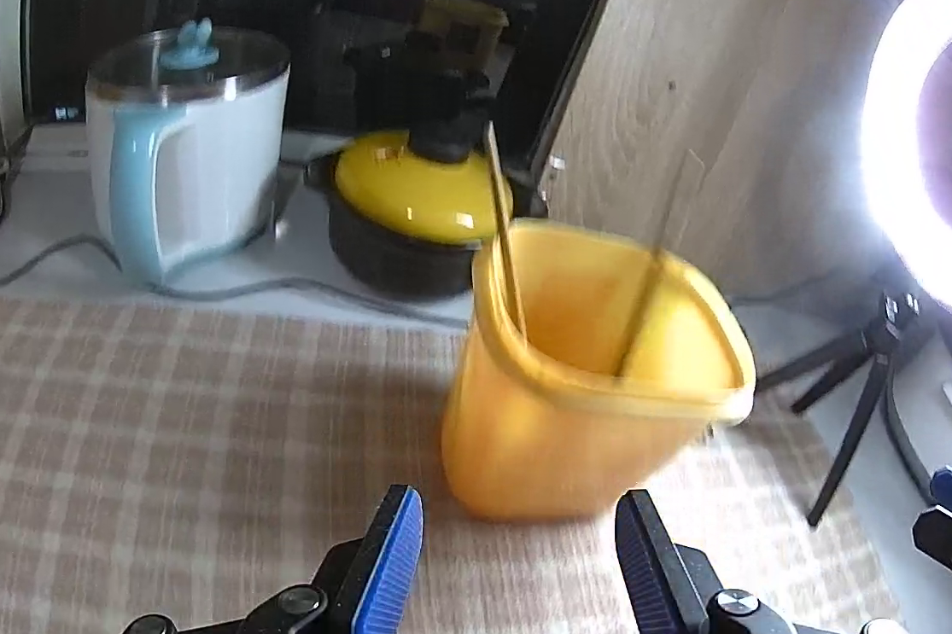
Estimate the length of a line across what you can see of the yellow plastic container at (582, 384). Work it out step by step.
Physical size ≈ 16.6 cm
Edges: (577, 515), (631, 241)
Size in pixels = √((631 − 577)² + (515 − 241)²) = 279 px
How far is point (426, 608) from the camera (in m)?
0.26
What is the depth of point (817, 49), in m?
0.41
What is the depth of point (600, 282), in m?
0.30
